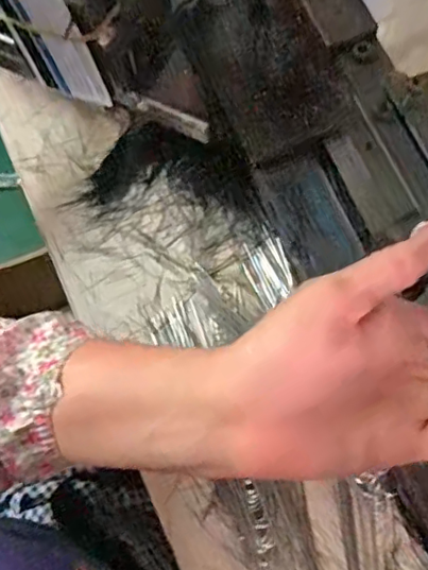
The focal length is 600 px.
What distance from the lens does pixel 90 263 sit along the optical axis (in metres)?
0.460

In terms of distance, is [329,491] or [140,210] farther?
[140,210]

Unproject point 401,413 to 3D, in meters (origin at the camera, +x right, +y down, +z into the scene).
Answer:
(0.083, 0.057, 0.257)

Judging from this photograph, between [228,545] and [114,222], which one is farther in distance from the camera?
[114,222]

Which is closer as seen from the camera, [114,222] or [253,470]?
[253,470]

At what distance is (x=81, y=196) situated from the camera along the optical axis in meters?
0.478

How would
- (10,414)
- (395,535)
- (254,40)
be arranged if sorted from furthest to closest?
1. (254,40)
2. (395,535)
3. (10,414)

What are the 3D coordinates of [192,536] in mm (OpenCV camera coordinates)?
(-15, 173, 395)

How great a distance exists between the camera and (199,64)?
1.503ft

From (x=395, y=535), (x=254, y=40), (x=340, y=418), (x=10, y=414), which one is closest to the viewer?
(x=340, y=418)

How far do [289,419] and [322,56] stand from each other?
0.956 ft

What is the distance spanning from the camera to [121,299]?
45.3 centimetres

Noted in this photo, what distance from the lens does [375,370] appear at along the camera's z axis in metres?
0.257

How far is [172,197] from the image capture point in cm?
47.2

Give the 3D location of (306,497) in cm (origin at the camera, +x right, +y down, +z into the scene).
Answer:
(6.4, 14.7, 39.7)

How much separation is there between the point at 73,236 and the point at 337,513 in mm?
281

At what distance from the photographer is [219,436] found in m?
0.251

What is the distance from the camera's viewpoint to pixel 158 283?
0.454 meters

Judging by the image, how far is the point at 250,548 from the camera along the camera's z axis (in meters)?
0.389

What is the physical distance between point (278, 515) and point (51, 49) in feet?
1.069

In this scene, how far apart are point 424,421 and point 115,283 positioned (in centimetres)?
26.7

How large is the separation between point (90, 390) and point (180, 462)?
5.4cm

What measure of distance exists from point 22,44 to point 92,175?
0.114m
